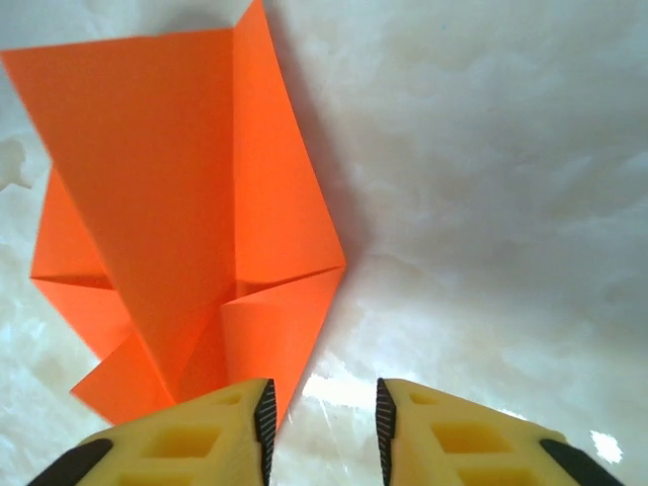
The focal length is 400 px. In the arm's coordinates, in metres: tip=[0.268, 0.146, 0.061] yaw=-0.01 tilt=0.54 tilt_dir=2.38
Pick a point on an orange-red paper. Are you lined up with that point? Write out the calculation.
Orange-red paper: pixel (189, 257)
Going straight down, the gripper lands at: (387, 332)
Error right in the picture ≈ -0.067 m
Error up in the picture ≈ 0.026 m
Picture right, in the arm's axes = (cos(yaw), sin(yaw)) = (cos(-0.01), sin(-0.01)) = (1.000, -0.010)
Picture up, in the arm's axes = (-sin(yaw), cos(yaw)) = (0.010, 1.000)
Move = error right × picture right + error up × picture up = -0.067 × (1.000, -0.010) + 0.026 × (0.010, 1.000) = (-0.067, 0.027) m
New position = tip + move = (0.268, 0.146) + (-0.067, 0.027) = (0.201, 0.173) m
Length of the move = √((-0.067)² + 0.027²) = 0.072 m
Lined up (within 0.02 m)? 0.072 ≥ 0.02, so no
